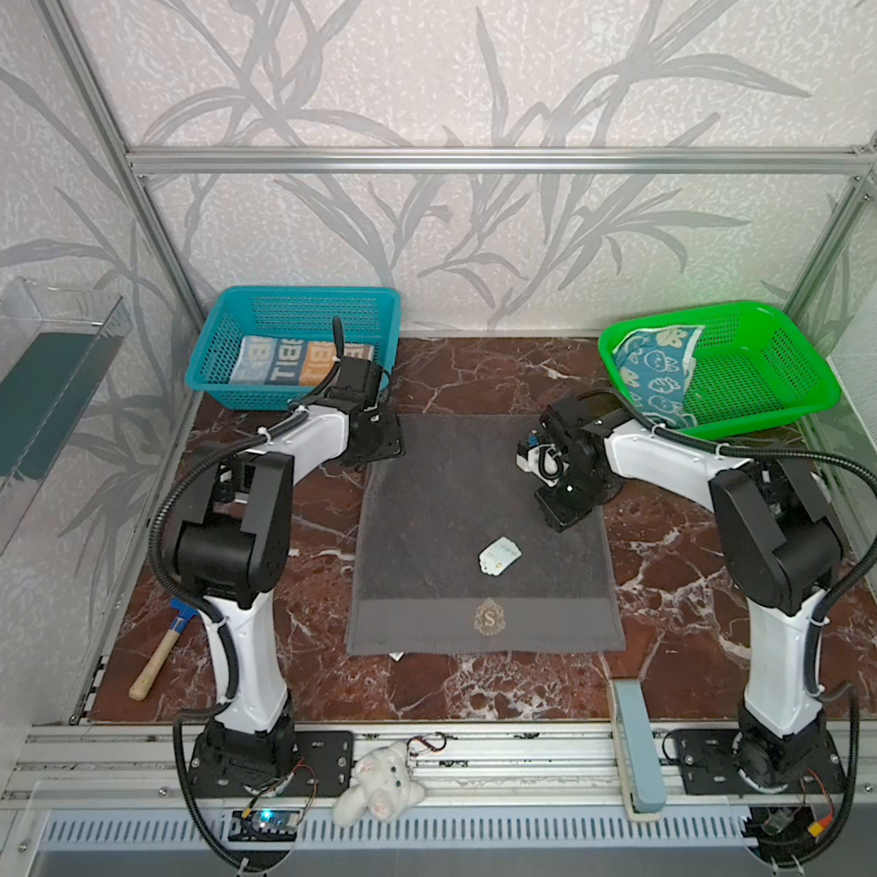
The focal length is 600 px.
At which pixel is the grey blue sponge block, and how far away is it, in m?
(645, 772), 0.698 m
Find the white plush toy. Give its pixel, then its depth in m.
(384, 781), 0.707 m
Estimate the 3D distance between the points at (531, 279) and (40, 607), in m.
0.945
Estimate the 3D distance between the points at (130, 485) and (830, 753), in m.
1.100
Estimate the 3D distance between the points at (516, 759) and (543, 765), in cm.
3.4
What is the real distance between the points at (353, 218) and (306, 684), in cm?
75.0
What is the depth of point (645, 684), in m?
0.819
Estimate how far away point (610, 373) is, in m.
1.055
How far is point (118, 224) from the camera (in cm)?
98.1
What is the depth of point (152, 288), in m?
1.088
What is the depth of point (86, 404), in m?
0.712
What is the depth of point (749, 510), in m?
0.534
